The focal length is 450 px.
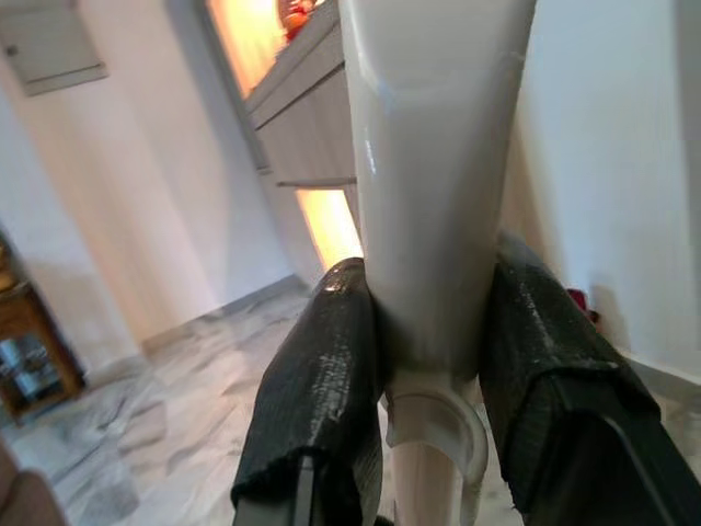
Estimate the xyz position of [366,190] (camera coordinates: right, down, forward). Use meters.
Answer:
(0.002, -0.010, 0.068)

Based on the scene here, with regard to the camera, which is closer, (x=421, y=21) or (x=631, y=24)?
(x=421, y=21)

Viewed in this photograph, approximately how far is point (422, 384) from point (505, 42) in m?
0.05

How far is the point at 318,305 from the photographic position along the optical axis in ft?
0.23

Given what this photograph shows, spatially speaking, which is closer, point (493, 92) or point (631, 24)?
point (493, 92)

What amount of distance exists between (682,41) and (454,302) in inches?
43.62

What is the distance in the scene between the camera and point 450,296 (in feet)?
0.23

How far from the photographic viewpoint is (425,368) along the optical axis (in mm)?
76

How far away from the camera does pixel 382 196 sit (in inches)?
2.58

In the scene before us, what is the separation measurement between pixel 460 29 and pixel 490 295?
0.129ft

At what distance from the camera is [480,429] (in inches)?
2.84

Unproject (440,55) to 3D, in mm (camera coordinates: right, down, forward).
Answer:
(12, -27, 59)

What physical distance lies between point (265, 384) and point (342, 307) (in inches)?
0.64

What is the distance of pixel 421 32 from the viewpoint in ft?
0.20

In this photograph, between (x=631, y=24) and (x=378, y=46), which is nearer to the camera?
(x=378, y=46)

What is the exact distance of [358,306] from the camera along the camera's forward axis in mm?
70

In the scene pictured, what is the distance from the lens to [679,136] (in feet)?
3.02

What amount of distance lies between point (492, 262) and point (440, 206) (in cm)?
1.4

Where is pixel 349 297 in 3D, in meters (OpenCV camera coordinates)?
(0.000, 0.006, 0.071)

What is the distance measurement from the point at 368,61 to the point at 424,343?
0.04 meters

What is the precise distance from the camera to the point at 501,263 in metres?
0.07
